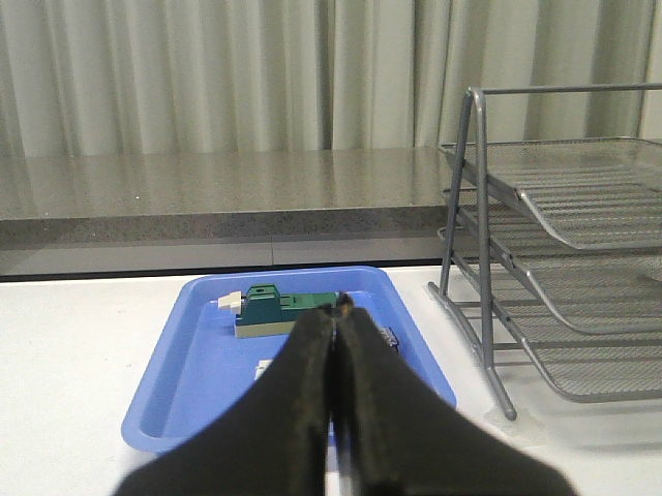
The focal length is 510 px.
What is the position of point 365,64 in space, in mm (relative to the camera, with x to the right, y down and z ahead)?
(84, -398, 1260)

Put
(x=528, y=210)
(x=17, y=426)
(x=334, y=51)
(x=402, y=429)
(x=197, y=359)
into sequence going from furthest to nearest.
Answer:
(x=334, y=51) → (x=197, y=359) → (x=17, y=426) → (x=528, y=210) → (x=402, y=429)

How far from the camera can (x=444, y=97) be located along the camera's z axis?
1.27 meters

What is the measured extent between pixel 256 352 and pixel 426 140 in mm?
897

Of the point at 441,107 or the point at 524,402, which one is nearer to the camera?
the point at 524,402

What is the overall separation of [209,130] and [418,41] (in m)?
0.56

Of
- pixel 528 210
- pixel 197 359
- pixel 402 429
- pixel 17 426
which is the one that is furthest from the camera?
pixel 197 359

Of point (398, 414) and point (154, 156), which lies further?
point (154, 156)

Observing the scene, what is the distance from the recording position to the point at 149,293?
2.276 feet

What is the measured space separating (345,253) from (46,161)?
854mm

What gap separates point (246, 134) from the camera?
4.262 feet

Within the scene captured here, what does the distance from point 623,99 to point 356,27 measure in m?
0.69

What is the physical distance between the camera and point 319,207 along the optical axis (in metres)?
0.75

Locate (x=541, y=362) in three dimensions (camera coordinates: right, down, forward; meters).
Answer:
(0.165, 0.108, 0.403)

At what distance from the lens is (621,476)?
36.6cm

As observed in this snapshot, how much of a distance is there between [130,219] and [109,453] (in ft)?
1.28

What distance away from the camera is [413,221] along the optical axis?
74.9 centimetres

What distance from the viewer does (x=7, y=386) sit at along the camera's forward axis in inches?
19.50

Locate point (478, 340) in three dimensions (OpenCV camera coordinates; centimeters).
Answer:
(14.7, 11.6, 51.0)

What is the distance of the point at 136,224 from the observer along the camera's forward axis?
28.80 inches

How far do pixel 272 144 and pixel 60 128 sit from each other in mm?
524

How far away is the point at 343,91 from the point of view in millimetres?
1256

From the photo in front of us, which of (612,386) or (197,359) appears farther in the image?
(197,359)
